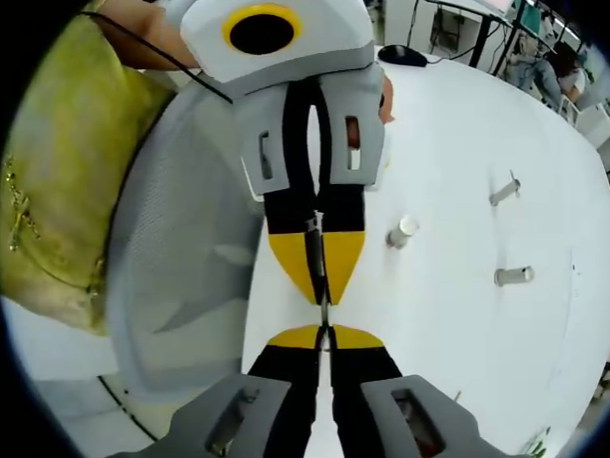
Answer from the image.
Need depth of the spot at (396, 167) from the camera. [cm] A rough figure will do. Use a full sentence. The spot at (396, 167) lies at roughly 26 cm from the camera.
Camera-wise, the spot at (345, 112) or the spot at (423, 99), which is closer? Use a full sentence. Of the two, the spot at (345, 112) and the spot at (423, 99), the one nearest the camera is the spot at (345, 112).
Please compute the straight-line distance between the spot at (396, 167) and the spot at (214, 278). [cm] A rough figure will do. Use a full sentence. Between the spot at (396, 167) and the spot at (214, 278), the distance is 29 cm.
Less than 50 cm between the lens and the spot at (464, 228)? Yes
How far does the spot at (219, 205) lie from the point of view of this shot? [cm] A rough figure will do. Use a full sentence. Seen from the camera, the spot at (219, 205) lies at a depth of 27 cm.
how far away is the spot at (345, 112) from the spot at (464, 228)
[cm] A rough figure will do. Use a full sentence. The distance from the spot at (464, 228) to the spot at (345, 112) is 23 cm.
